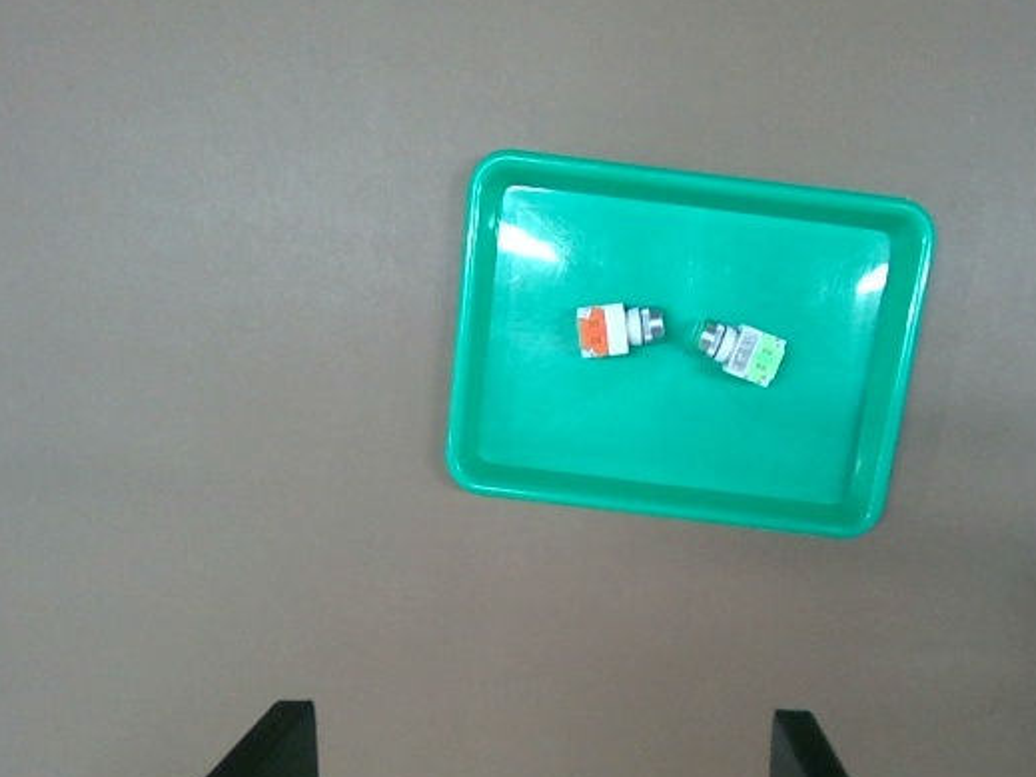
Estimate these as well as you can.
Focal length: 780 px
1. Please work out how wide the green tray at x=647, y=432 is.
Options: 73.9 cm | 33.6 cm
33.6 cm
